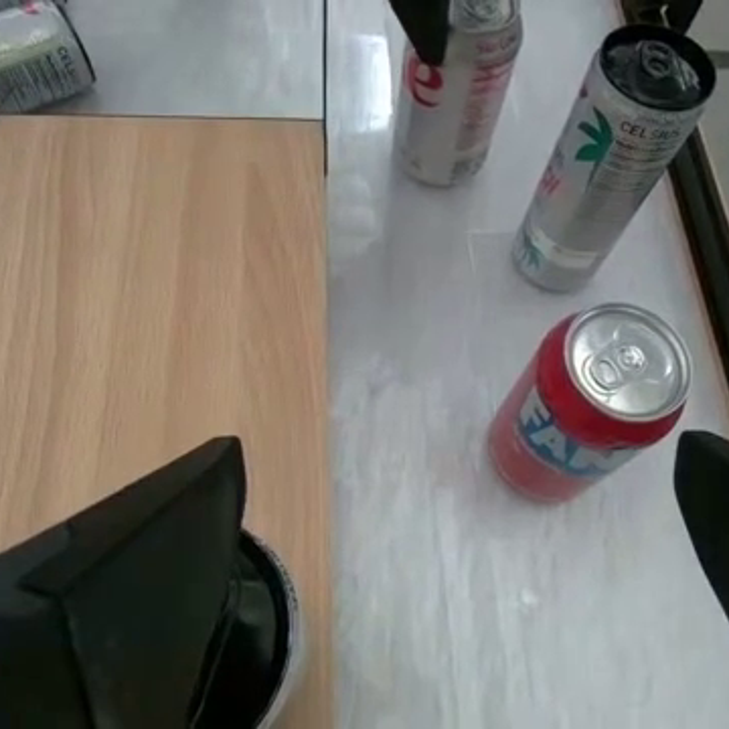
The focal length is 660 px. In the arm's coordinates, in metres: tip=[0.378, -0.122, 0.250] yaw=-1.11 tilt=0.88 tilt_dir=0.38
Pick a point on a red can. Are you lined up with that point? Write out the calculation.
Red can: pixel (594, 401)
Going straight down, the gripper lands at: (372, 646)
Gap right in the picture ~ 0.079 m
Gap up in the picture ~ 0.079 m
Picture right, in the arm's axes = (cos(yaw), sin(yaw)) = (cos(-1.11), sin(-1.11)) = (0.445, -0.896)
Picture up, in the arm's axes = (-sin(yaw), cos(yaw)) = (0.896, 0.445)
Move = gap right * picture right + gap up * picture up = 0.079 * (0.445, -0.896) + 0.079 * (0.896, 0.445) = (0.106, -0.036) m
New position = tip + move = (0.378, -0.122) + (0.106, -0.036) = (0.484, -0.158) m
Distance to move = sqrt(0.106**2 + (-0.036)**2) = 0.112 m
Lined up (within 0.02 m)? 0.112 >= 0.02, so no
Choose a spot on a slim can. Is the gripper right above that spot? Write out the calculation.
Slim can: pixel (649, 82)
Going straight down, the gripper lands at: (372, 646)
Gap right in the picture ~ 0.110 m
Gap up in the picture ~ 0.219 m
Picture right, in the arm's axes = (cos(yaw), sin(yaw)) = (cos(-1.11), sin(-1.11)) = (0.445, -0.896)
Picture up, in the arm's axes = (-sin(yaw), cos(yaw)) = (0.896, 0.445)
Move = gap right * picture right + gap up * picture up = 0.110 * (0.445, -0.896) + 0.219 * (0.896, 0.445) = (0.245, -0.001) m
New position = tip + move = (0.378, -0.122) + (0.245, -0.001) = (0.623, -0.123) m
Distance to move = sqrt(0.245**2 + (-0.001)**2) = 0.245 m
Lined up (within 0.02 m)? 0.245 >= 0.02, so no
